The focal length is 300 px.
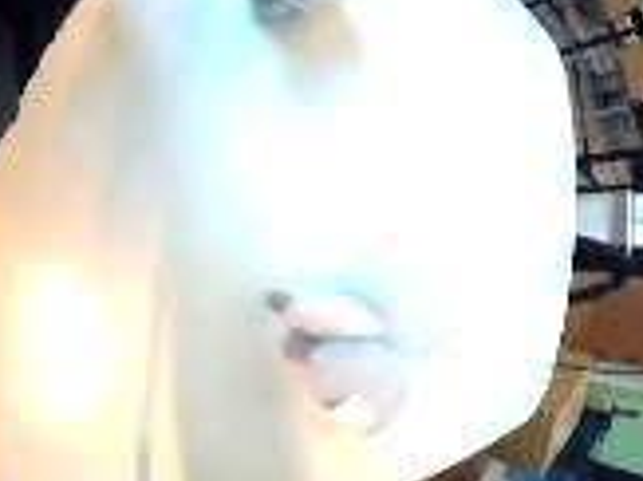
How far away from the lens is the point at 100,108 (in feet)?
0.49

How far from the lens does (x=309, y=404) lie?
215mm

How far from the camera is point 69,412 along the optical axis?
5.45 inches

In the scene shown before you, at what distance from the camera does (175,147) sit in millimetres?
173

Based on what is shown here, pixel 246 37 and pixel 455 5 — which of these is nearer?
pixel 246 37

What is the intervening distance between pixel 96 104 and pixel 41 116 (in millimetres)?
40

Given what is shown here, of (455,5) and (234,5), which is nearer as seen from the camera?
(234,5)

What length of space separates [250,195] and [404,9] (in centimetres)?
26.3

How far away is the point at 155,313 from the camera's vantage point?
168 millimetres

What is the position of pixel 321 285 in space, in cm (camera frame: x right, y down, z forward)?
(0.0, 3.3, 21.9)

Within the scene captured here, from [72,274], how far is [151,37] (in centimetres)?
17.2

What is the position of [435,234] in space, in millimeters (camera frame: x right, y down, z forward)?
(107, -6, 271)

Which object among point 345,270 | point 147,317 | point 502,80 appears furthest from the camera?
point 502,80

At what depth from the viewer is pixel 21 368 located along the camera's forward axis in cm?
12.4

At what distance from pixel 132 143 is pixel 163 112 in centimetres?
3.0

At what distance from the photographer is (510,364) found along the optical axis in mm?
349

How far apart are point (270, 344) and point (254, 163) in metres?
0.13

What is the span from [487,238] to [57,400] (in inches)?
16.39

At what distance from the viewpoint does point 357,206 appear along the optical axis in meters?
0.23

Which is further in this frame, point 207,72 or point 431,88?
point 431,88

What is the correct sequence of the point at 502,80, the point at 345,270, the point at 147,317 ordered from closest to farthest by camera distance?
the point at 147,317 → the point at 345,270 → the point at 502,80

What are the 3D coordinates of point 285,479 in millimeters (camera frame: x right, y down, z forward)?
(-24, 205, 208)

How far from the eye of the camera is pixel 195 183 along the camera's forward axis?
179 millimetres
